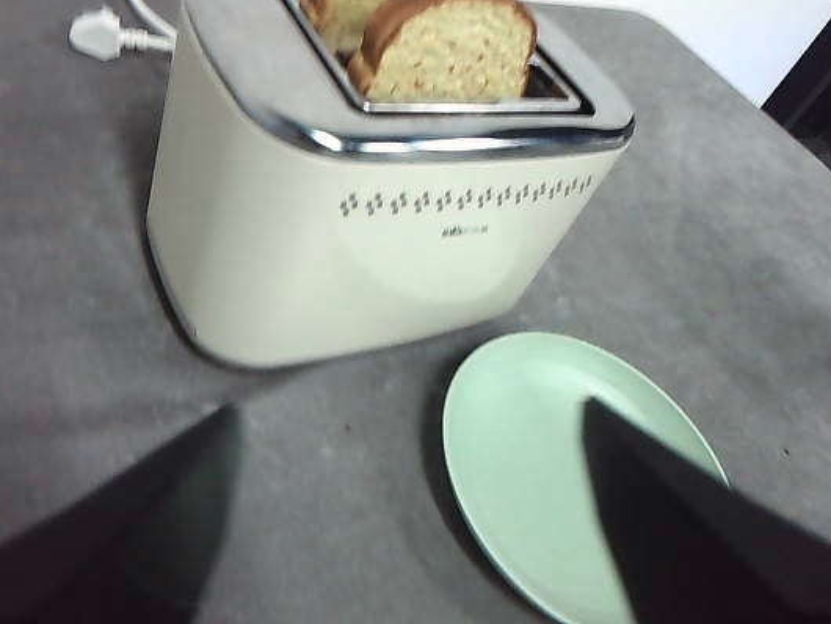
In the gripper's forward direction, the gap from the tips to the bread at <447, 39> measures 26.1 cm.
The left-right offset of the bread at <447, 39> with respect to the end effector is 1.6 cm right.
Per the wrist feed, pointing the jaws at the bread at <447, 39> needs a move up.
